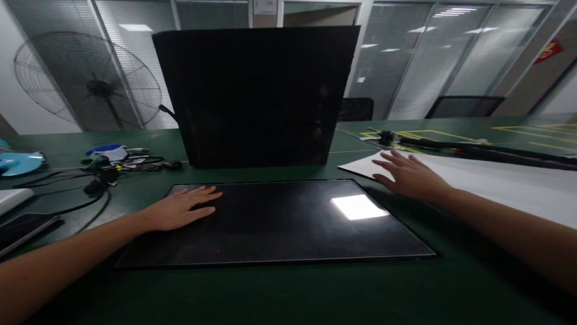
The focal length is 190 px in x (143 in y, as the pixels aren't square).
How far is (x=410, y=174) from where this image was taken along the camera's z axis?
44.6 cm

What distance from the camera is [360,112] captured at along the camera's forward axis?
2193mm

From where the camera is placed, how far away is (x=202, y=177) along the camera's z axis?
487 mm

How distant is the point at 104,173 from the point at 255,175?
1.474ft

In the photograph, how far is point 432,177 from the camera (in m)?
0.43

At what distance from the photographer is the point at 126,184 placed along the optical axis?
44.5 cm

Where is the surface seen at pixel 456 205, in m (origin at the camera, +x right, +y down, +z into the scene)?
(0.272, 0.099, 0.371)

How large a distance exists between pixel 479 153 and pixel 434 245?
628 millimetres

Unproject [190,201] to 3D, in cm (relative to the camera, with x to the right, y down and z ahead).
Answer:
(-18.9, 10.0, 33.2)

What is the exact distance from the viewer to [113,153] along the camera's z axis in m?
0.55

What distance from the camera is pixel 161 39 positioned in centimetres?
35.9

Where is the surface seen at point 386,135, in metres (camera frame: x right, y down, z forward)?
(0.397, -0.149, 0.912)

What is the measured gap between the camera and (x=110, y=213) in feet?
1.09

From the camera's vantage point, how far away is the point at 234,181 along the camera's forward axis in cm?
48.1
